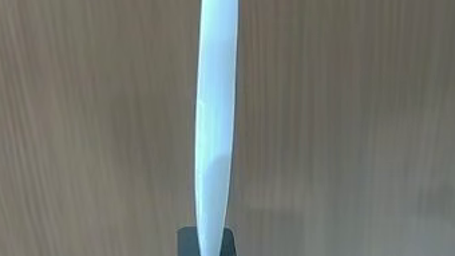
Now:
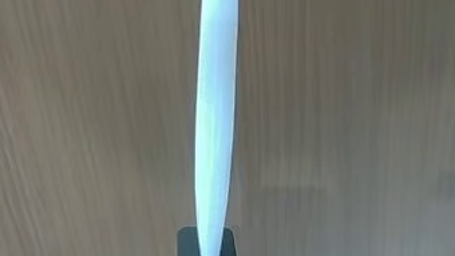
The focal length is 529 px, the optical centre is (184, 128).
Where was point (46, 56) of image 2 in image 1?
[71, 76]
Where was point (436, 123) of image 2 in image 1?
[418, 145]
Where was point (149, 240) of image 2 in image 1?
[155, 248]
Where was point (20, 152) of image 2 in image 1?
[43, 162]
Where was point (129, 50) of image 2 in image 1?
[145, 72]
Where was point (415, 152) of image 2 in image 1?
[398, 171]
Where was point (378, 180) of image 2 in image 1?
[364, 196]
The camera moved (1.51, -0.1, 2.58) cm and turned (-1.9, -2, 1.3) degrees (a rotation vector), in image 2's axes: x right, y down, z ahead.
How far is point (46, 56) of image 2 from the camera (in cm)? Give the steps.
Match in image 1: (71, 76)
Lens distortion: small
With the camera's turn undone = (71, 76) rotated by (1.9, 2, -1.3) degrees = (88, 61)
Shift in x = 88 - 46 = 42 px
Pixels from centre = 88 - 184 = -96 px
Depth = (focal length * move right - pixels from centre * move ahead) / shift = (529 * 1.51 - (-96) * 2.58) / 42 = (798.79 - (-247.68)) / 42 = 1046.47 / 42 = 24.9 cm
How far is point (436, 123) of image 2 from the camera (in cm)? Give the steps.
Match in image 1: (418, 145)
Lens distortion: small
With the camera's turn undone = (418, 145) rotated by (1.9, 2, -1.3) degrees = (440, 122)
Shift in x = 440 - 436 = 4 px, too small to triangulate
Depth by eye ≈ 37.9 cm
